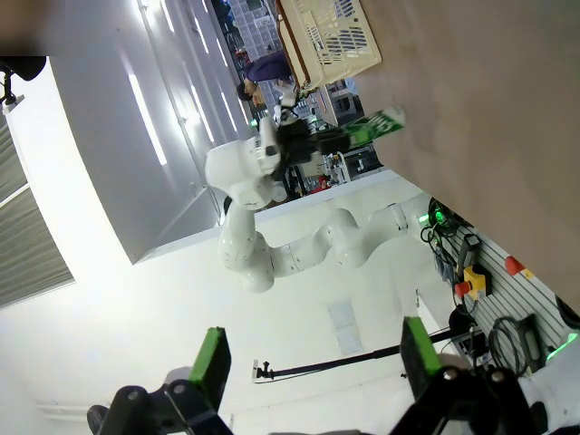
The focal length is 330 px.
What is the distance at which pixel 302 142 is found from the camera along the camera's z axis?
65.0 centimetres

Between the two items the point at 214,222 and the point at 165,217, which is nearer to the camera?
the point at 165,217

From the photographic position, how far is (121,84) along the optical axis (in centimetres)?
260.4

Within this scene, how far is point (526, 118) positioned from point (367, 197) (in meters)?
1.724

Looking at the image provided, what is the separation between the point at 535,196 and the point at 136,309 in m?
2.612

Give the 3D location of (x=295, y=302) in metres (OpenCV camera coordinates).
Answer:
(0.009, 0.543, 2.311)

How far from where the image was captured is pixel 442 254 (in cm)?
103.9

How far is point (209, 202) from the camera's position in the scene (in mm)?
3998

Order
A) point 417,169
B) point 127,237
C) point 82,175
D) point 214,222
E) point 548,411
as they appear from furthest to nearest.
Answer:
point 214,222
point 127,237
point 82,175
point 417,169
point 548,411

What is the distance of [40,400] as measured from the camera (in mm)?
2782

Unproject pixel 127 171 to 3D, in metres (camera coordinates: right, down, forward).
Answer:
(-1.387, -0.454, 2.458)

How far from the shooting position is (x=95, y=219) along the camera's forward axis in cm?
207.2

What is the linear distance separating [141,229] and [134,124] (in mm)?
1042

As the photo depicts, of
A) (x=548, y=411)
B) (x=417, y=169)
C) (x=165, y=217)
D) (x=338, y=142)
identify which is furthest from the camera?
(x=165, y=217)

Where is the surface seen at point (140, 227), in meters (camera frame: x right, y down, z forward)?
(-1.242, 0.012, 2.440)

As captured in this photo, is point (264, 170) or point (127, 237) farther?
point (127, 237)

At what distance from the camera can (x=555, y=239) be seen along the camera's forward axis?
0.316 metres

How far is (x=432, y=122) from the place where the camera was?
59.3 cm

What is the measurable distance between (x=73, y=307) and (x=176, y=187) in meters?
1.590

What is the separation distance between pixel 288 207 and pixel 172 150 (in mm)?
1967

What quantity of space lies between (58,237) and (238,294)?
1513 mm

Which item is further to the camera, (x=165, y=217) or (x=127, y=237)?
(x=165, y=217)

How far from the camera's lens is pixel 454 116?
491mm
